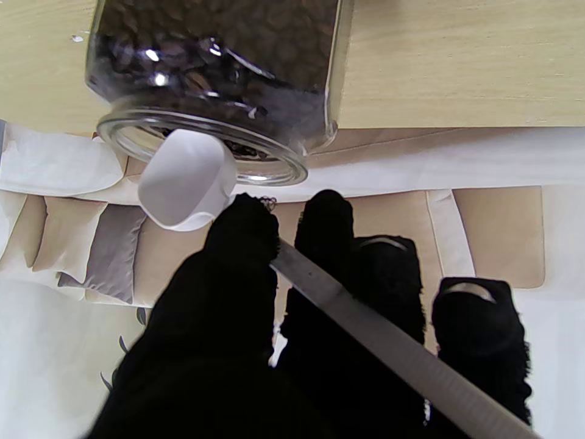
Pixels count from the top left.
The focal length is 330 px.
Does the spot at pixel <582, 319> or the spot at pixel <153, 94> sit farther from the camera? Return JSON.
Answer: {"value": "spot at pixel <582, 319>"}
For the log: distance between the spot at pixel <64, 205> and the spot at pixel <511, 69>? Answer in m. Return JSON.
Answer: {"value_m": 0.914}
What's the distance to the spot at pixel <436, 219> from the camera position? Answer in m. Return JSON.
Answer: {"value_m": 0.409}
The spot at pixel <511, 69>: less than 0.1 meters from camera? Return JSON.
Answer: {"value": false}
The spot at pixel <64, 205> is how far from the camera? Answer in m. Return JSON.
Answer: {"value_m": 0.818}
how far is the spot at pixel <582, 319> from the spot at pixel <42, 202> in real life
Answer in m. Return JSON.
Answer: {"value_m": 1.064}
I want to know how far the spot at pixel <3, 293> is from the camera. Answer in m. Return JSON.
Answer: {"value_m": 0.835}
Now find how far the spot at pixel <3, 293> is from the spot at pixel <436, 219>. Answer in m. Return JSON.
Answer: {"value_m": 1.000}
